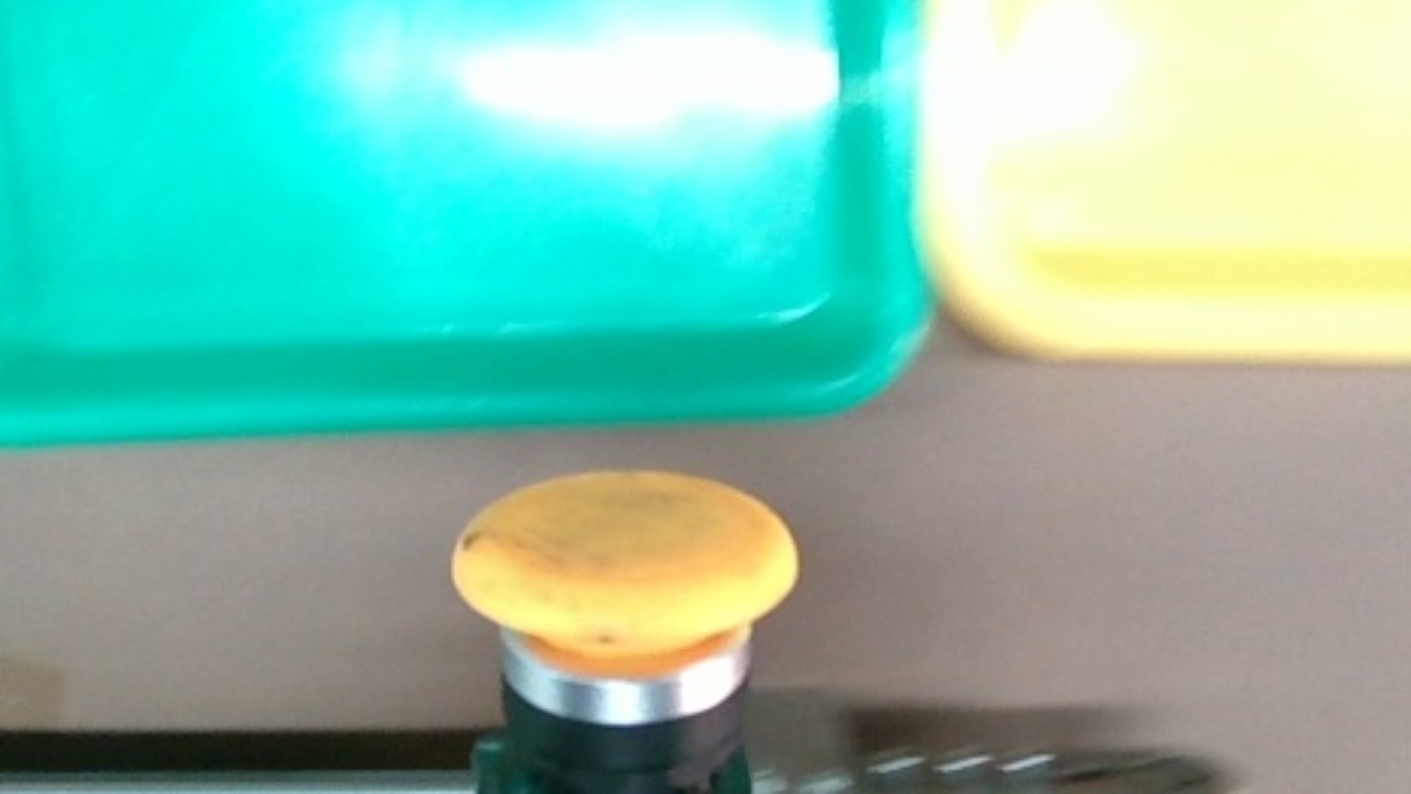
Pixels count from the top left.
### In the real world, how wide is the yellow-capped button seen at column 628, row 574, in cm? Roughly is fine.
4 centimeters

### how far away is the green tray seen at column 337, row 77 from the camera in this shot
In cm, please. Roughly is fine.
29 centimeters

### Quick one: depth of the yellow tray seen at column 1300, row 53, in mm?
287 millimeters

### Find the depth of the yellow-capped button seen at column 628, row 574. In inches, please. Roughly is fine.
5 inches

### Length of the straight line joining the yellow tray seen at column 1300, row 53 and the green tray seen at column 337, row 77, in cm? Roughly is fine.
24 centimeters

